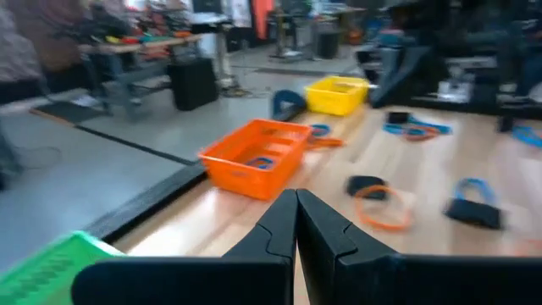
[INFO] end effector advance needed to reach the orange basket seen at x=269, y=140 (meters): 0.361
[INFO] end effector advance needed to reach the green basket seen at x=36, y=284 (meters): 0.077
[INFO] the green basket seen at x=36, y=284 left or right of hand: left
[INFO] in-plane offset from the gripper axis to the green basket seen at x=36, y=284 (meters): 0.205 left / 0.122 down
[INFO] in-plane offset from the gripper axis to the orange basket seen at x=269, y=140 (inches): 0.7 left / 3.3 down
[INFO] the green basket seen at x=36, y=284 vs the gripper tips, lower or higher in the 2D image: lower
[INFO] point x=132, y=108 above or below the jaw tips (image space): above
